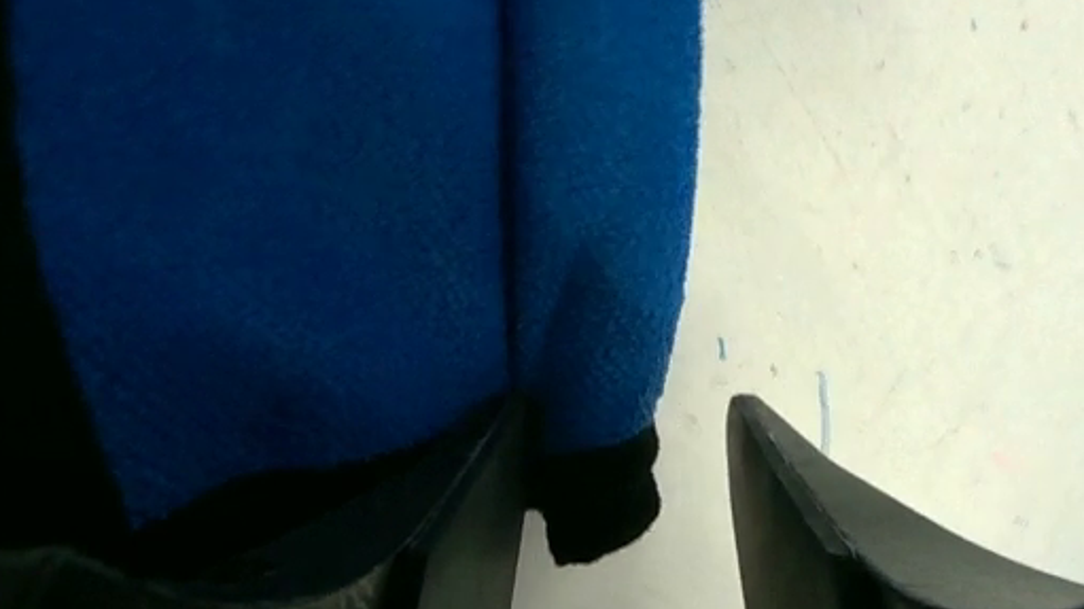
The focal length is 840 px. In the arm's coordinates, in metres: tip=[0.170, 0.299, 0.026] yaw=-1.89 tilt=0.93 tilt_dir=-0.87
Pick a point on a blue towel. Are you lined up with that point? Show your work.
Blue towel: pixel (351, 122)
Where the gripper would land if lowered vertically: (622, 417)
Gap right in the image ≈ -0.046 m
Gap up in the image ≈ 0.049 m
Image right, in the arm's axes = (cos(yaw), sin(yaw)) = (cos(-1.89), sin(-1.89)) = (-0.314, -0.949)
Image up, in the arm's axes = (-sin(yaw), cos(yaw)) = (0.949, -0.314)
Move = gap right × image right + gap up × image up = -0.046 × (-0.314, -0.949) + 0.049 × (0.949, -0.314) = (0.061, 0.028) m
Goal = tip + move = (0.170, 0.299) + (0.061, 0.028) = (0.231, 0.327) m
Length of the move = √(0.061² + 0.028²) = 0.067 m
Lined up (within 0.02 m)? 0.067 ≥ 0.02, so no
